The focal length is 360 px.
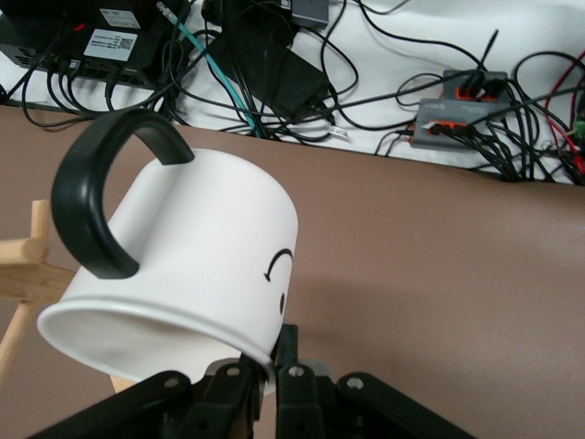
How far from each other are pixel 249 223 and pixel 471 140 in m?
0.427

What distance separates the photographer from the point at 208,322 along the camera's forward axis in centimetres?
11.4

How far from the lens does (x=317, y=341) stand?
432mm

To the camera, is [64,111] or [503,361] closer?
[503,361]

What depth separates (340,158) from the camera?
0.507 meters

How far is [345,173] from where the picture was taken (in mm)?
501

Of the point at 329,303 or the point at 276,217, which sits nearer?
the point at 276,217

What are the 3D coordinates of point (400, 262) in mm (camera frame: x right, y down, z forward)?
(137, 50, 459)

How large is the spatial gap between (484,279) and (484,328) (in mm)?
61

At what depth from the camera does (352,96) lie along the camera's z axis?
1.796ft

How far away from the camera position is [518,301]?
43.9cm

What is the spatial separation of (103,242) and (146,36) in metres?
0.554

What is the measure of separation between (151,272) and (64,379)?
0.425 meters

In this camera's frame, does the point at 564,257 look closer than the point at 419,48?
Yes

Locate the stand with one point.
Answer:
(22,266)

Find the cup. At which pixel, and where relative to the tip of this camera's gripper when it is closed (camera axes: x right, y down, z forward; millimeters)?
[201, 256], offset (-23, -51, -39)

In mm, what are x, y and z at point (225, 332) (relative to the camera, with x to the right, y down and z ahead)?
(-23, 36, 116)

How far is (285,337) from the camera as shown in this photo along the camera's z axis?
14.8cm

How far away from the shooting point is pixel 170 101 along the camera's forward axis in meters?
0.537
